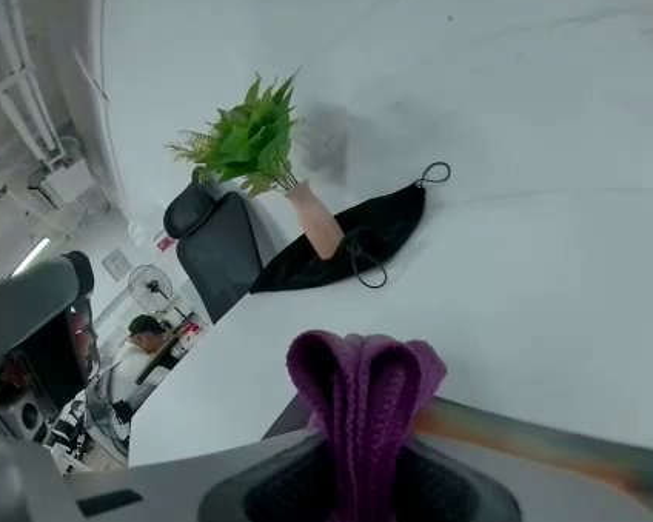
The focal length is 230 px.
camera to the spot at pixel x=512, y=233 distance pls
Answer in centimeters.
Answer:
20.1 centimeters
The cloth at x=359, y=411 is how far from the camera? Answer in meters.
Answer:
0.072 meters
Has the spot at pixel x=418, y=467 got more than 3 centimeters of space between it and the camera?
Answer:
yes
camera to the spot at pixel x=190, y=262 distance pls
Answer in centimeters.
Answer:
97.7 centimeters
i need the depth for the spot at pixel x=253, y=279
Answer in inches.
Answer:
31.7 inches
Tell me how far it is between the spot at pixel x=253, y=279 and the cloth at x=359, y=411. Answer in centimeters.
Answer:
77.8 centimeters
